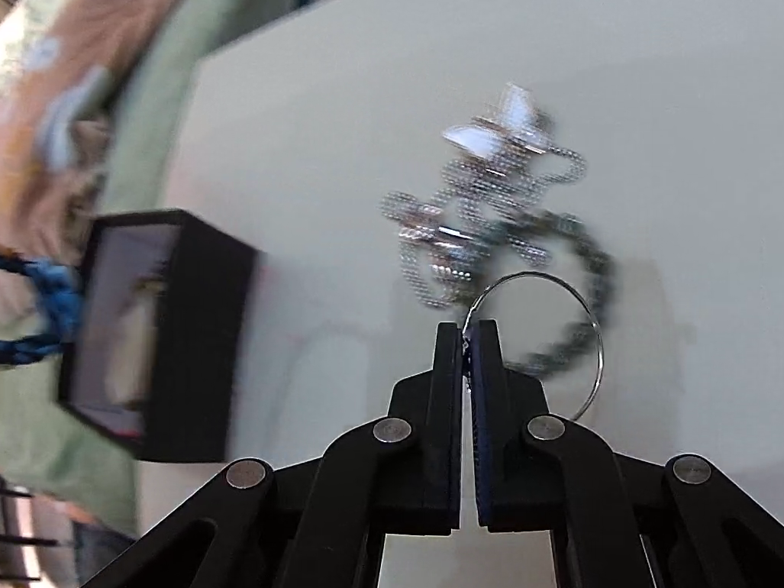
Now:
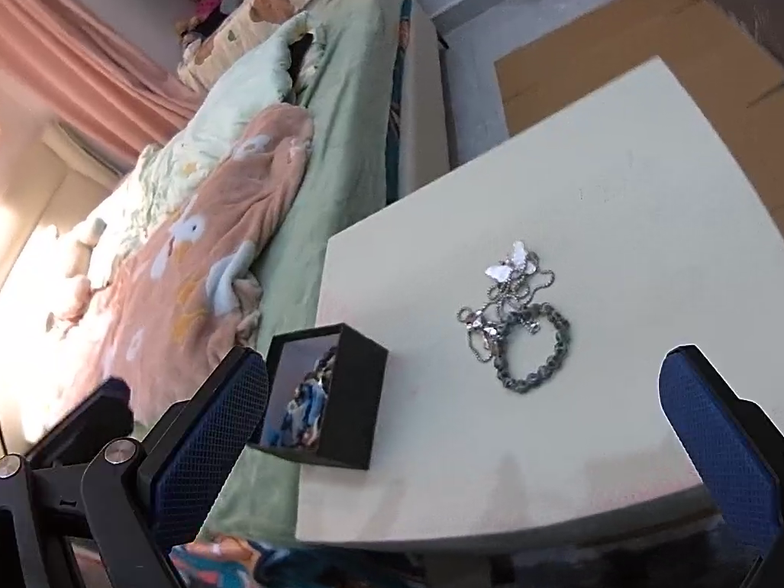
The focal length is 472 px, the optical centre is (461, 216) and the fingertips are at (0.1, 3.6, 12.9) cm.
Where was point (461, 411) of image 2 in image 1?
[383, 395]
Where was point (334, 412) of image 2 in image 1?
[163, 367]
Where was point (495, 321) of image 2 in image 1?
[461, 232]
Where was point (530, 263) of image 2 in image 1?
[538, 131]
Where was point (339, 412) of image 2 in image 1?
[171, 366]
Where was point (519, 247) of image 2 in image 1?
[516, 98]
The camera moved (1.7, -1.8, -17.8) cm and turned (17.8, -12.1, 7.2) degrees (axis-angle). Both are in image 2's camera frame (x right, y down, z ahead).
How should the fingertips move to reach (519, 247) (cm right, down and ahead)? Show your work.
In image 1: (516, 98)
Lens distortion: small
Corrected for the turn = (516, 98) rotated by (-17.8, 12.1, -7.2) degrees = (612, 233)
Parallax in x = 612 − 519 = 93 px
Pixels from centre = 612 − 461 = 151 px
Depth = (focal length × move right − pixels from centre × move ahead) / parallax = (472 × 1.7 − 151 × (-17.8)) / 93 = (802.4 − (-2687.8)) / 93 = 3490.2 / 93 = 37.5 cm
Right of the camera = (x − centre x) × depth / focal length = (519 − 461) × 37.5 / 472 = 4.6 cm
Down from the camera = (y − centre y) × depth / focal length = (247 − 216) × 37.5 / 472 = 2.5 cm
Offset = (right, down, depth) − fingertips = (4.6, 2.5, 37.5) − (0.1, 3.6, 12.9) = (4.5, -1.1, 24.6) cm
Would closing now pinch that exact spot? no
